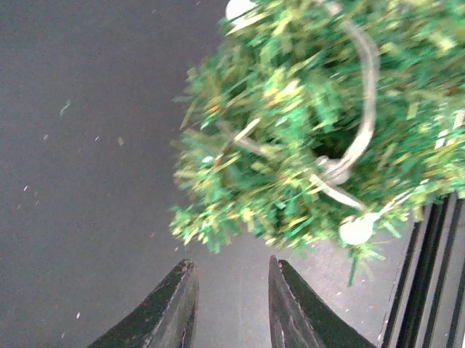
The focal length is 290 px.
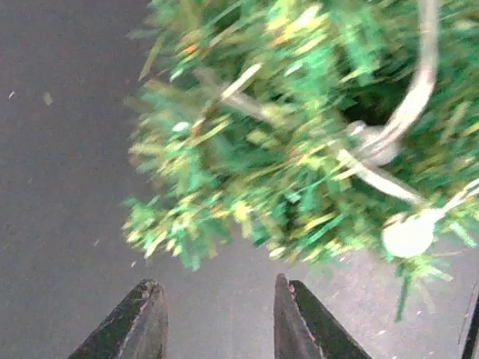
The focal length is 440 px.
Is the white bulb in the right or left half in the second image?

Right

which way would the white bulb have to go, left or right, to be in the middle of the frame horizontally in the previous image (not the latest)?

Left

